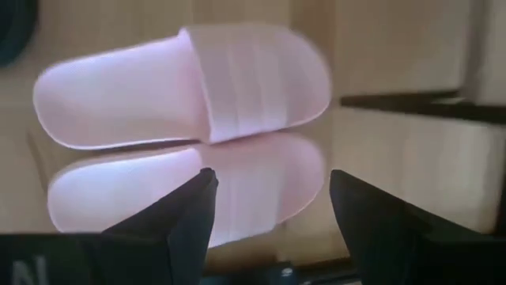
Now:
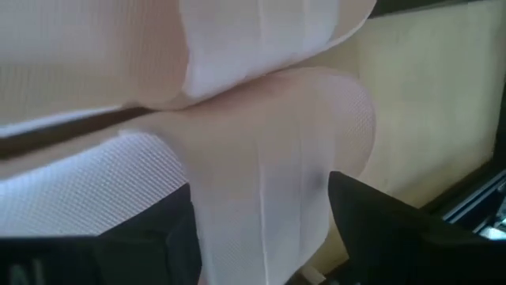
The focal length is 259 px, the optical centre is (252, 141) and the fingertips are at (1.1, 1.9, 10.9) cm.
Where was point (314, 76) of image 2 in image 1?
[287, 138]
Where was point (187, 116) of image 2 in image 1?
[212, 149]
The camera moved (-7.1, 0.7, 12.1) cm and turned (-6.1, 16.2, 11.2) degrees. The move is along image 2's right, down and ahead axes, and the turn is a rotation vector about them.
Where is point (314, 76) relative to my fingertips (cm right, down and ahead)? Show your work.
In image 1: (287, 138)
Lens distortion: small
With the camera's turn undone = (287, 138) rotated by (6.1, -16.2, -11.2) degrees = (210, 111)
Disparity in x = 210 − 314 = -104 px
Pixels from centre = 210 − 252 = -42 px
Depth = (focal length × move right − pixels from centre × move ahead) ÷ disparity = (259 × (-7.1) − (-42) × 12.1) ÷ (-104) = (-1838.9 − (-508.2)) ÷ (-104) = -1330.7 ÷ (-104) = 12.8 cm
Right of the camera = (x − centre x) × depth ÷ focal length = (314 − 252) × 12.8 ÷ 259 = 3.1 cm
Down from the camera = (y − centre y) × depth ÷ focal length = (76 − 141) × 12.8 ÷ 259 = -3.2 cm
Offset = (right, down, depth) − fingertips = (3.1, -3.2, 12.8) − (1.1, 1.9, 10.9) = (2.0, -5.1, 1.9) cm
Would closing now pinch that exact spot? no
